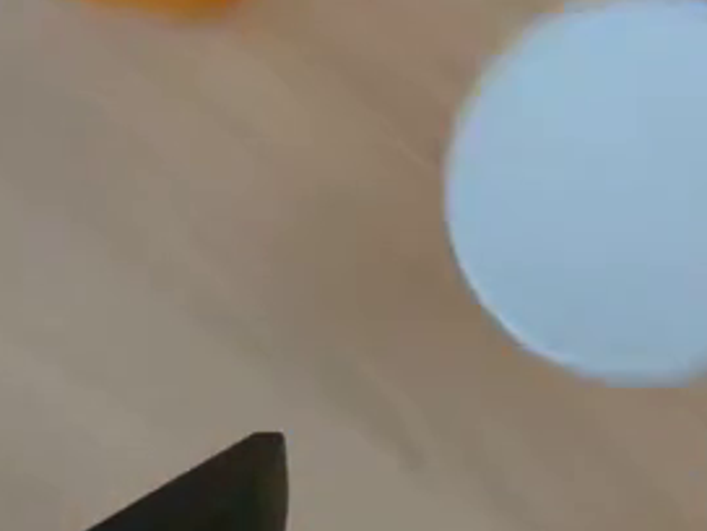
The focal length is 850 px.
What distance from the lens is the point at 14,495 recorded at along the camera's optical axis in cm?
19.9

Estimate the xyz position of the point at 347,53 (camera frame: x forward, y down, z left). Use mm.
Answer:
(169, -41, 1)

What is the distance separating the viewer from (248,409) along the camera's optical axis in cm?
18.5

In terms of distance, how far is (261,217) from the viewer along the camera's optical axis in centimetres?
17.8

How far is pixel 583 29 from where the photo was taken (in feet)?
0.320

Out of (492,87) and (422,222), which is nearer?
(492,87)

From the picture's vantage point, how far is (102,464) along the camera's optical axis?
19.3 centimetres

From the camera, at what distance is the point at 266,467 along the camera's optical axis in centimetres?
9.6

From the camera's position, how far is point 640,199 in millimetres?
100

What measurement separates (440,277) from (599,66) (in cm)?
8.0

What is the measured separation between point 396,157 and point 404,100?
0.44 inches

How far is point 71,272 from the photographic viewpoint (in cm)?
18.7

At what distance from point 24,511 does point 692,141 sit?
0.169 meters

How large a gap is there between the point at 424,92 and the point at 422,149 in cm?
1.1

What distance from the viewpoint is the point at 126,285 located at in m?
0.185

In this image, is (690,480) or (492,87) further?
(690,480)

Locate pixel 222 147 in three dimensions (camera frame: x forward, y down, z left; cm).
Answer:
(17.6, -2.4, 2.6)

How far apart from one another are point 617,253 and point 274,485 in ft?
0.162

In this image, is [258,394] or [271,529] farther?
[258,394]

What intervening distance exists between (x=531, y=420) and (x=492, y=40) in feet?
0.253

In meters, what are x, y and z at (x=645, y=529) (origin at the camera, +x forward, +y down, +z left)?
(0.174, 0.057, -0.063)
